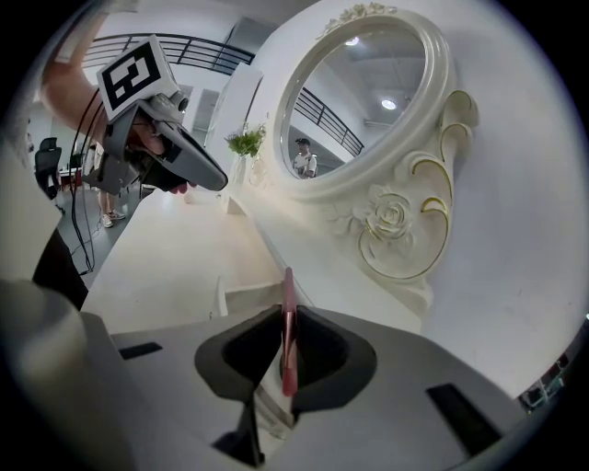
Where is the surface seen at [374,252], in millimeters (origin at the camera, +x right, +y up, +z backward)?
(126, -23, -195)

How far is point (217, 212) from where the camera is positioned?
45.2 centimetres

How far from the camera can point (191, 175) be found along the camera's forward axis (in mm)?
128

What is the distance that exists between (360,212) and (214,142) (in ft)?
4.60

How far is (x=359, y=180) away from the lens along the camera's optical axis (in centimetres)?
20.3

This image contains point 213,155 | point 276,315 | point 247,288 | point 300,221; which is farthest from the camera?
point 213,155

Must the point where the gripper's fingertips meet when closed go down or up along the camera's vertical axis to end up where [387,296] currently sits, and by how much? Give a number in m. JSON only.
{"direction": "down", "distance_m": 0.033}

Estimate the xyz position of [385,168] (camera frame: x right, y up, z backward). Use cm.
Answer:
(13.8, 10.2, -17.1)

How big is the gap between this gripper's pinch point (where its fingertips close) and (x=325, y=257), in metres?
0.13

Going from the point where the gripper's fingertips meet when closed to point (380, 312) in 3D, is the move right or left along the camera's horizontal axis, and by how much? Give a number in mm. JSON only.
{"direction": "right", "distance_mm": 115}

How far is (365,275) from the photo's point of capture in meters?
0.20

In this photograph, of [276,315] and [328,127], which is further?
[328,127]

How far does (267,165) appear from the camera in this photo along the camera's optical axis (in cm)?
44.7

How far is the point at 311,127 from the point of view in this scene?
3232mm

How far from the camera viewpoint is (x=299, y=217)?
34.1cm

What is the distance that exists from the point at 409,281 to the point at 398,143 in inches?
7.71

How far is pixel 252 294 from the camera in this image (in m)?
0.15

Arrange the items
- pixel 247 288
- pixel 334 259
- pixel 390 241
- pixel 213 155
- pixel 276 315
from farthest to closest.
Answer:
pixel 213 155 → pixel 334 259 → pixel 390 241 → pixel 247 288 → pixel 276 315

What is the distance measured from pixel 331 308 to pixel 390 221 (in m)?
0.14

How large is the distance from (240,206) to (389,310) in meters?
0.36

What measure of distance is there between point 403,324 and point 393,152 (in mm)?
233

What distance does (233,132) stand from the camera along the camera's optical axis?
48.5cm

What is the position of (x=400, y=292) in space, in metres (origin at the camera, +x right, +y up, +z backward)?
(0.155, -0.079, -0.161)

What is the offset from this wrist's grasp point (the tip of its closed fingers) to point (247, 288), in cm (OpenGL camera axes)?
(-4.2, -0.3, -3.8)

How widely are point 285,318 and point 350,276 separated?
5.06 inches

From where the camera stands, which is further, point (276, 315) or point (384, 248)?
point (384, 248)

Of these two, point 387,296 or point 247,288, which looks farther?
point 387,296
